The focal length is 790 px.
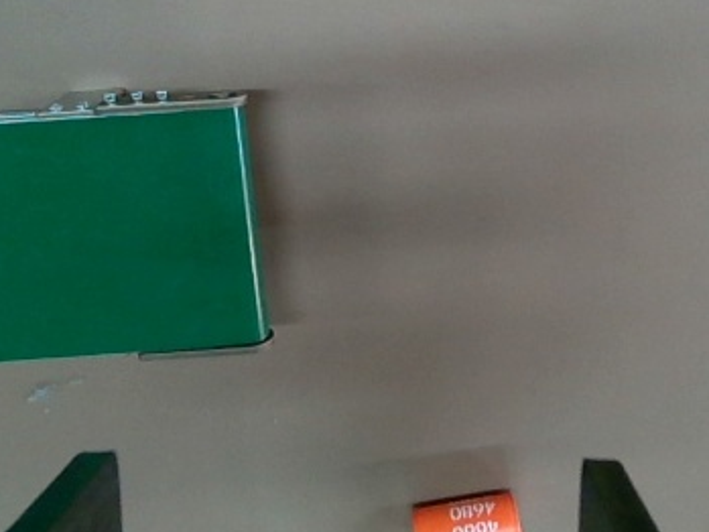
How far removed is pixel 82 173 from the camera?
45.6 centimetres

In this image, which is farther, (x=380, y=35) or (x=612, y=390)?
(x=612, y=390)

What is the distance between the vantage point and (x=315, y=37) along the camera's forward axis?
0.490m

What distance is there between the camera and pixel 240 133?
451 mm

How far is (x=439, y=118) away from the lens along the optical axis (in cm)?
51.0

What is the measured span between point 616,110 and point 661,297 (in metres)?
0.147

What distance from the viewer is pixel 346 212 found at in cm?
53.7

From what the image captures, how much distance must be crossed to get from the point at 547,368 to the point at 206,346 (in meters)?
0.253

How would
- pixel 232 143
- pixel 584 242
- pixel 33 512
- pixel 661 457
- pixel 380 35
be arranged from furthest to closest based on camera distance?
1. pixel 661 457
2. pixel 584 242
3. pixel 380 35
4. pixel 232 143
5. pixel 33 512

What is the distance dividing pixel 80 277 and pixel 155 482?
216mm

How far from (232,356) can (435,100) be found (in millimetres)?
236

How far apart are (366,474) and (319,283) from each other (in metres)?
0.167

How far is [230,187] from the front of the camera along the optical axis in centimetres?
46.2

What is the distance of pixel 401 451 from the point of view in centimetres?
61.9

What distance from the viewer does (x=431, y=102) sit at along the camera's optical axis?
506 millimetres

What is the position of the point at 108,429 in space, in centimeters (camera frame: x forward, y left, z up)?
(60.9, 18.1, -11.9)

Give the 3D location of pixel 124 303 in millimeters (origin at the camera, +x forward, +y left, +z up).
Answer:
(490, 138, -21)

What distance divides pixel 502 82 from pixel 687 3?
12.9 centimetres

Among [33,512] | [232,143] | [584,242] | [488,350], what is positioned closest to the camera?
[33,512]

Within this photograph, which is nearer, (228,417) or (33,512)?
(33,512)

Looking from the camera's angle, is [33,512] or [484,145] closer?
[33,512]

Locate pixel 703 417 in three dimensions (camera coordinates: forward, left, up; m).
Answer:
(0.607, -0.273, -0.118)

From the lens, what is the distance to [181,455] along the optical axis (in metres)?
0.619
